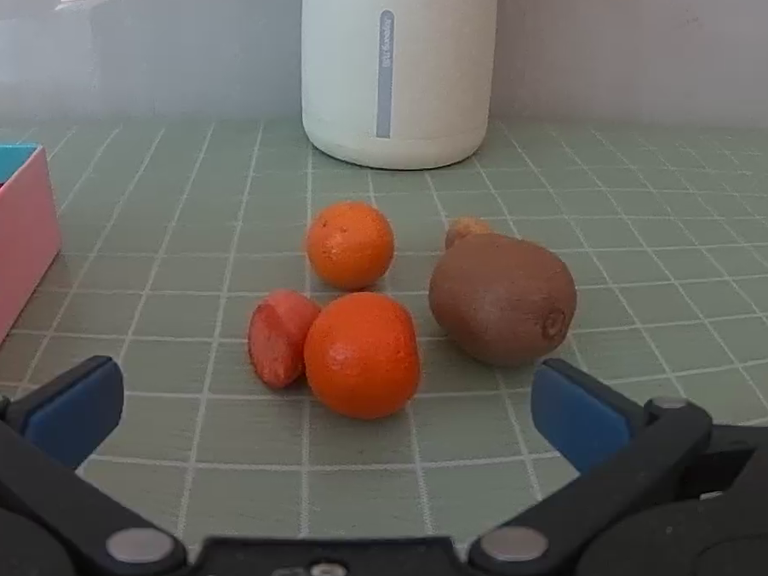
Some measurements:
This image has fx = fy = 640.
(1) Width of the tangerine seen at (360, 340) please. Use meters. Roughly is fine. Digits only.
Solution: 0.04
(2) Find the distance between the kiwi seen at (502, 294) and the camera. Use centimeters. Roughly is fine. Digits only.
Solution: 21
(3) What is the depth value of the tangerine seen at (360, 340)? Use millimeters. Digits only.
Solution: 193
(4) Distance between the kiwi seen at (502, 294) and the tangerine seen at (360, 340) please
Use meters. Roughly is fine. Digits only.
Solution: 0.05
